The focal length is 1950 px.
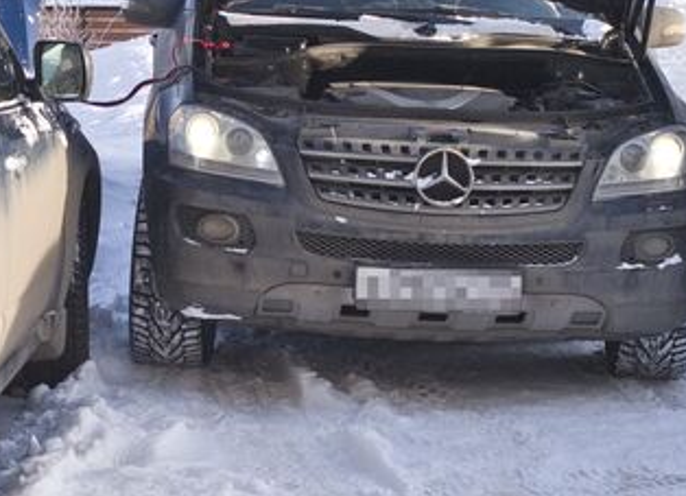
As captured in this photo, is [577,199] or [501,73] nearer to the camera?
[577,199]

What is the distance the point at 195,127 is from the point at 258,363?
43.8 inches

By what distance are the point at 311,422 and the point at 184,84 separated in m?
1.31

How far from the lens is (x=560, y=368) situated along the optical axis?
7.51 meters

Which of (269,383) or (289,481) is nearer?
(289,481)

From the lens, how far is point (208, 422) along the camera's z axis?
6427 millimetres

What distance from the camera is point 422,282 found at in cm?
648

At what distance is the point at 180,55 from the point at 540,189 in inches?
58.6

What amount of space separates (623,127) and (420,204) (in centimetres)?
80

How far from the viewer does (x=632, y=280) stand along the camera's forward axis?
6.60m

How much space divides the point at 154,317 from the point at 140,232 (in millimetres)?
305

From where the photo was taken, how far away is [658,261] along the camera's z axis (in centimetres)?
665

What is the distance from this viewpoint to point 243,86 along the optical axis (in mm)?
7152

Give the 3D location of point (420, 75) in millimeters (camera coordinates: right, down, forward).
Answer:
(310, -691, 7821)

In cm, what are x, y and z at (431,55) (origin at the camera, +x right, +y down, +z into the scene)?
(35, -77, 779)

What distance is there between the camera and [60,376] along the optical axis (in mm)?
6839

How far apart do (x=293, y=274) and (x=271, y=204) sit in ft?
0.80

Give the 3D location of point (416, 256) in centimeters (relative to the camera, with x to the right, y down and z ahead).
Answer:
(24, 3, 649)

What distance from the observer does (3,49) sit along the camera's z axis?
630 centimetres

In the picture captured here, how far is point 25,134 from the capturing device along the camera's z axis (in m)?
5.95
